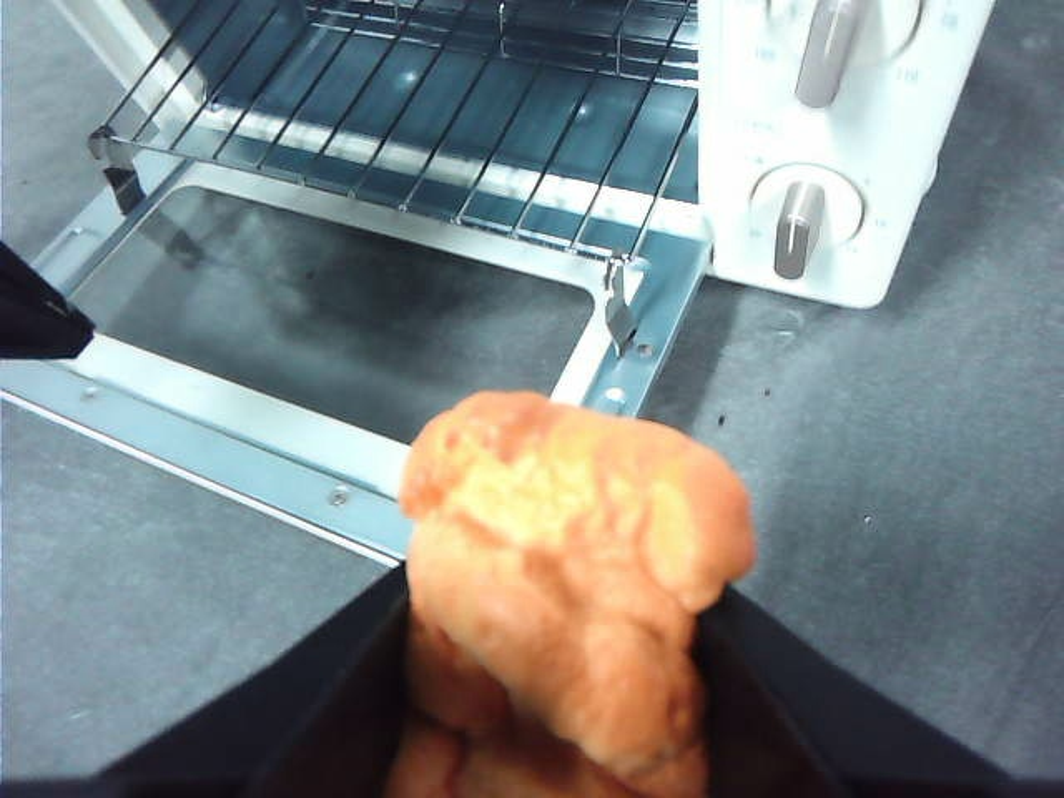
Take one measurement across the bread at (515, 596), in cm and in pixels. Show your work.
True size ≈ 4.1 cm
Endpoints: (410, 592), (710, 605)
Size in pixels = √((710 - 410)² + (605 - 592)²) = 300 px
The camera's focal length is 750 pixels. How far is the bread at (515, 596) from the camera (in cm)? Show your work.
Depth = focal length · true size / size in pixels = 750 · 4.1 / 300 = 10.2 cm
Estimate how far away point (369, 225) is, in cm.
38.9
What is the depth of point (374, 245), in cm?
38.3
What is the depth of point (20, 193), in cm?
45.0
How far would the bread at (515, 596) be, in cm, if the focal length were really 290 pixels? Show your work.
Depth = focal length · true size / size in pixels = 290 · 4.1 / 300 = 4.0 cm
